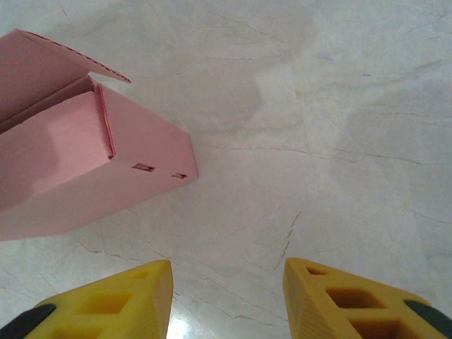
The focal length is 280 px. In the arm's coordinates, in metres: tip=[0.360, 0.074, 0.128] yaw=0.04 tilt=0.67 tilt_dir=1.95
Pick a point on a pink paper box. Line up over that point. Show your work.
Pink paper box: pixel (85, 153)
Going straight down, the gripper lands at: (266, 243)
Gap right in the picture ≈ -0.074 m
Gap up in the picture ≈ 0.050 m
Picture right, in the arm's axes = (cos(yaw), sin(yaw)) = (cos(0.04), sin(0.04)) = (0.999, 0.040)
Picture up, in the arm's axes = (-sin(yaw), cos(yaw)) = (-0.040, 0.999)
Move = gap right × picture right + gap up × picture up = -0.074 × (0.999, 0.040) + 0.050 × (-0.040, 0.999) = (-0.076, 0.047) m
New position = tip + move = (0.360, 0.074) + (-0.076, 0.047) = (0.284, 0.121) m
Distance to move = √((-0.076)² + 0.047²) = 0.089 m
Lined up already (within 0.02 m)? 0.089 ≥ 0.02, so no
